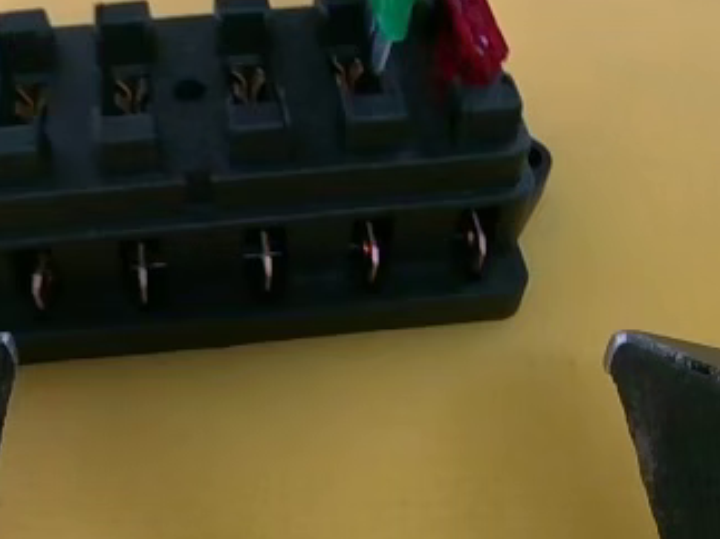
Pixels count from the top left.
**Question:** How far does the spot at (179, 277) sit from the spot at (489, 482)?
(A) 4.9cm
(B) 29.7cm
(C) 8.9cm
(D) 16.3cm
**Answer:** (A)

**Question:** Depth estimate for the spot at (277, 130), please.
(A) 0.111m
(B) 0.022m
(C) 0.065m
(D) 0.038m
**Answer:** (A)

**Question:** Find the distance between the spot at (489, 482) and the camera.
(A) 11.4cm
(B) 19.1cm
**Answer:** (A)

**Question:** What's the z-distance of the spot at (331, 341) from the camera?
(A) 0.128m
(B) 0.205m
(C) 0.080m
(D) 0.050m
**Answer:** (A)

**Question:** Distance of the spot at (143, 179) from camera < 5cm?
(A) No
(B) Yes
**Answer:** (A)

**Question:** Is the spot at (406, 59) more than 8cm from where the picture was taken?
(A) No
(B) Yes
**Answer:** (B)

